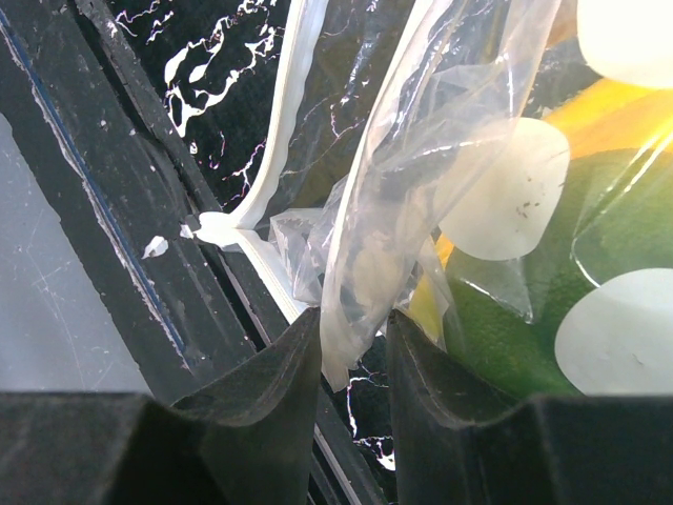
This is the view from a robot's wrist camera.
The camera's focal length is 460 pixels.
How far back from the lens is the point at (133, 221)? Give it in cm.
32.5 cm.
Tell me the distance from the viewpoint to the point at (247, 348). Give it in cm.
29.8 cm.
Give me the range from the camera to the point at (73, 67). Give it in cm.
32.1 cm.
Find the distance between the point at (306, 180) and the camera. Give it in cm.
24.2 cm.
